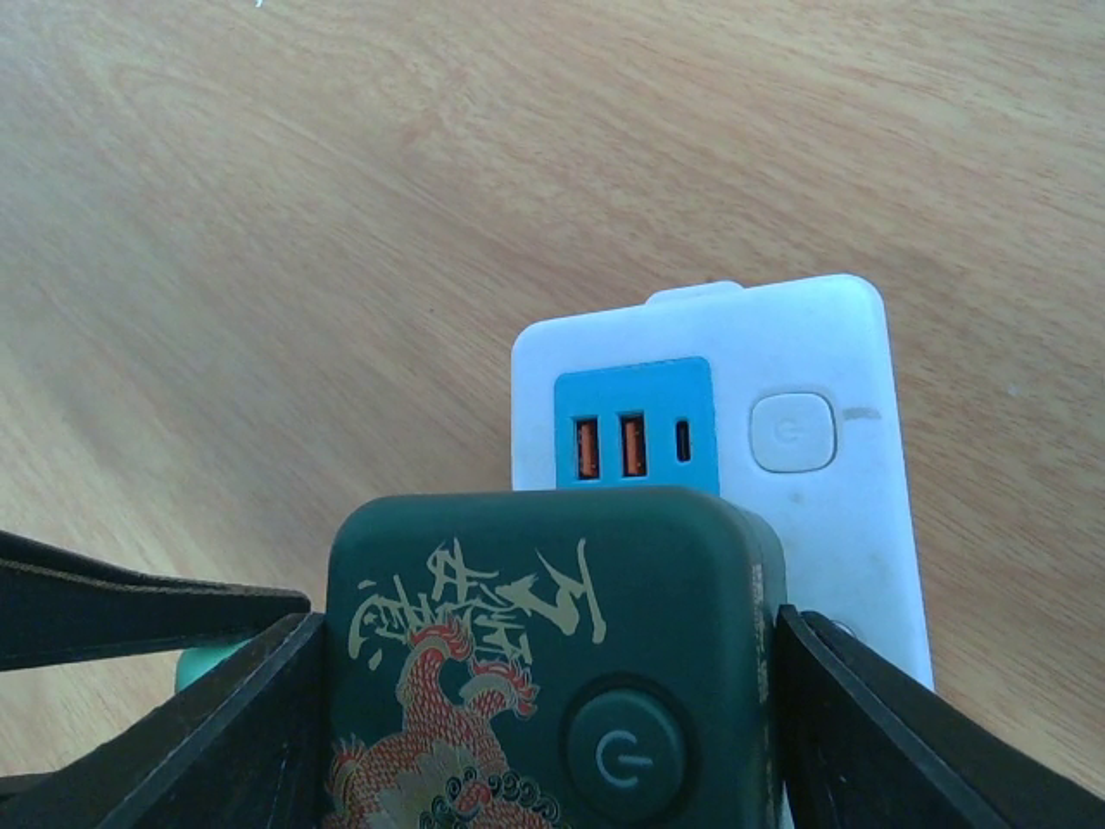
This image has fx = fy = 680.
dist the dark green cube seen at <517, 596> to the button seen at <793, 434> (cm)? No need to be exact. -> It comes to 7 centimetres.
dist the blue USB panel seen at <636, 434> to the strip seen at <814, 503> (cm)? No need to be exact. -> It comes to 4 centimetres.
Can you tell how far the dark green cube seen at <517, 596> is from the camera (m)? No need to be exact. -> The depth is 0.08 metres.
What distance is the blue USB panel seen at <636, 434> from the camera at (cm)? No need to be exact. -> The depth is 14 centimetres.
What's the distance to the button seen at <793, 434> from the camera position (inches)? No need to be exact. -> Looks like 5 inches.
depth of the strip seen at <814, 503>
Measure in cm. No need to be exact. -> Roughly 12 centimetres.
